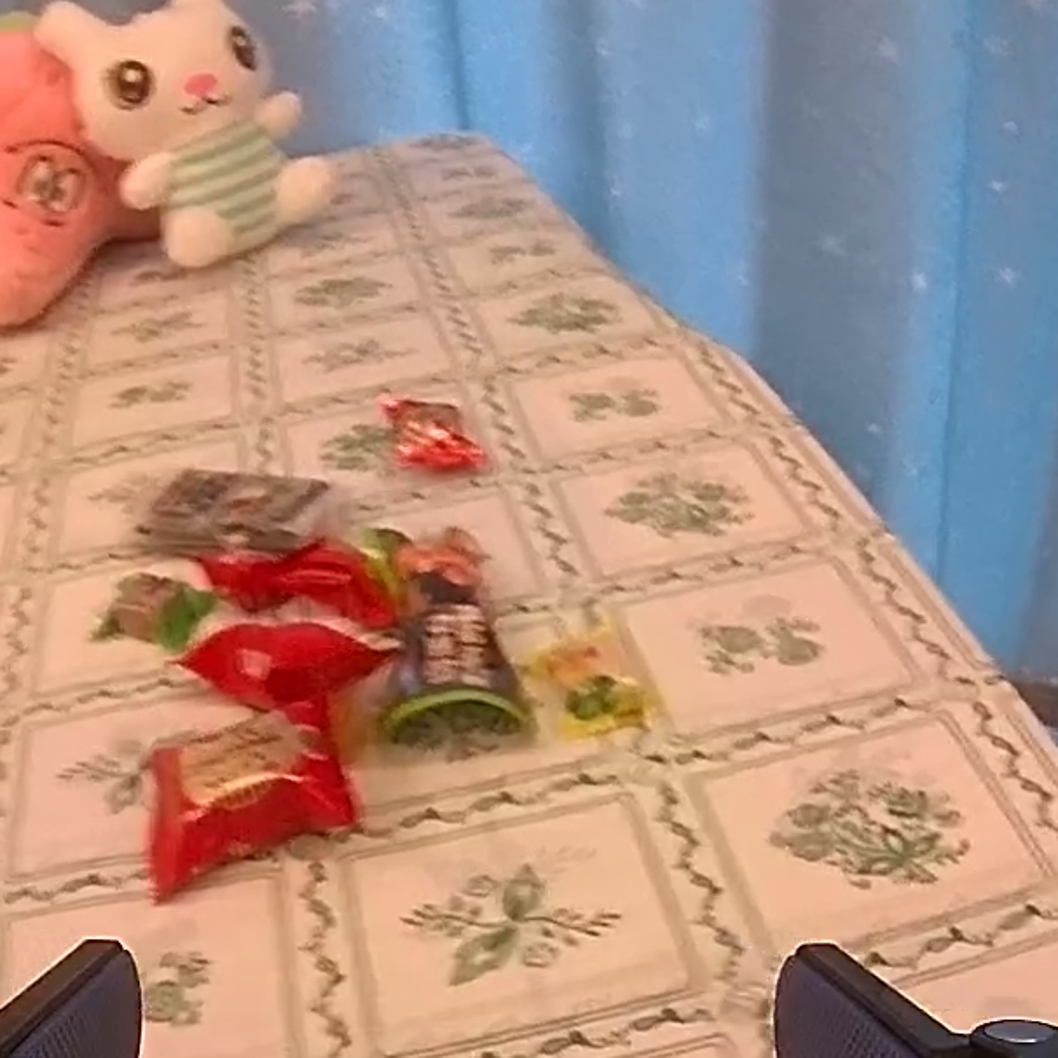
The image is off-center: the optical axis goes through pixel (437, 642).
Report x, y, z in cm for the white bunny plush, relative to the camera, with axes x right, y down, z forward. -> [-16.0, -31.8, 68.6]
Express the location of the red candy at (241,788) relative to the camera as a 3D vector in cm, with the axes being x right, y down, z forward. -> [-5.9, 3.7, 35.5]
